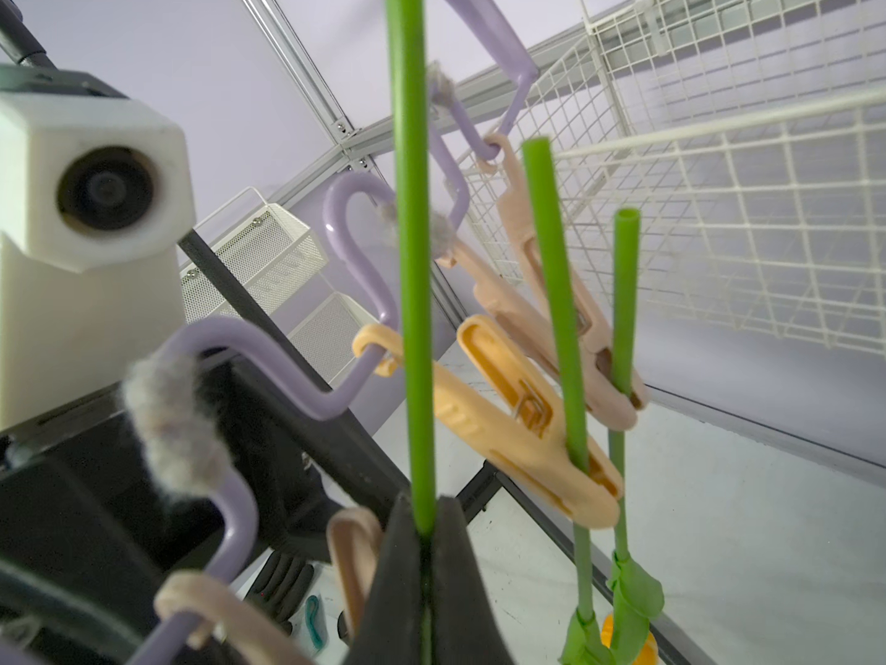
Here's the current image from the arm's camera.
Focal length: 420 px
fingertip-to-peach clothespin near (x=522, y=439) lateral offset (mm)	right by 23
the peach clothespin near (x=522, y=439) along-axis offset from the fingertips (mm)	10
